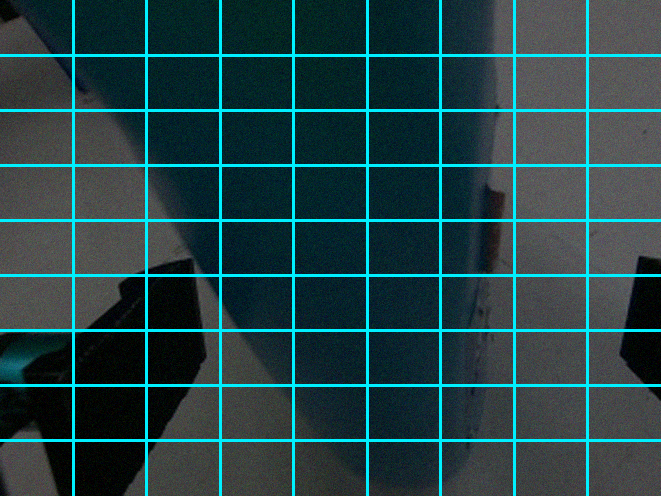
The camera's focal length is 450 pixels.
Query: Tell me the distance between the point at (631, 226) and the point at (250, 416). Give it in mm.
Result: Around 168 mm.
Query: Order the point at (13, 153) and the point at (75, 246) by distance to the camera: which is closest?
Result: The point at (75, 246).
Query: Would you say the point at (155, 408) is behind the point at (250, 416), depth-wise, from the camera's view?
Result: No.
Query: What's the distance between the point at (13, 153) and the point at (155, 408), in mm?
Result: Around 305 mm.
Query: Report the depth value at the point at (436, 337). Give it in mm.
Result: Around 69 mm.
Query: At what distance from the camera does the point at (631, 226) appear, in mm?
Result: Around 175 mm.
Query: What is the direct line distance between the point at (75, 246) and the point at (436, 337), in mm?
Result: Around 228 mm.
